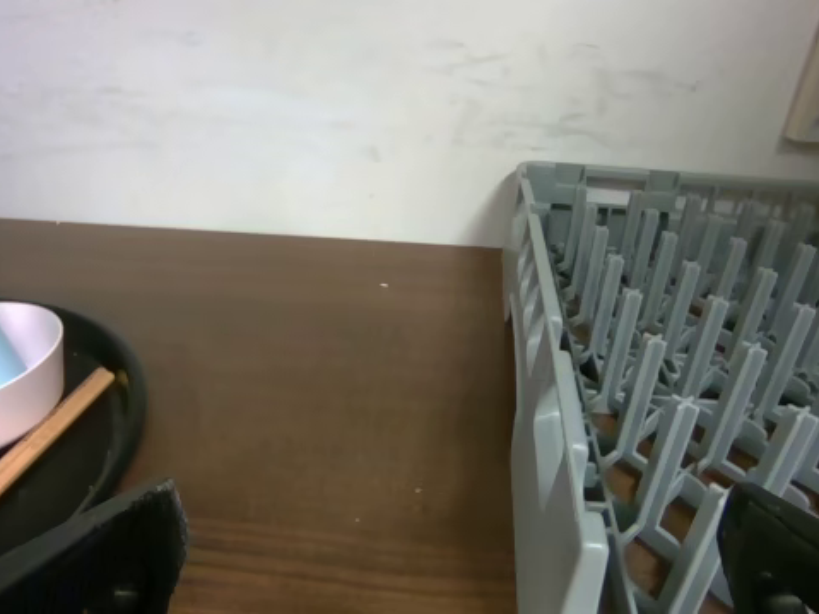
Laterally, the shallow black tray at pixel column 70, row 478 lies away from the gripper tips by 20.9 cm left.
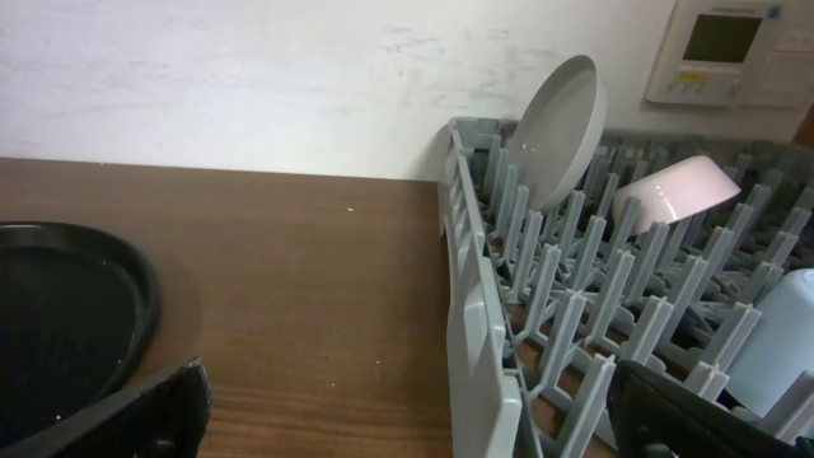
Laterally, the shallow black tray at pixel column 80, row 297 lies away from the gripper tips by 28.2 cm left.
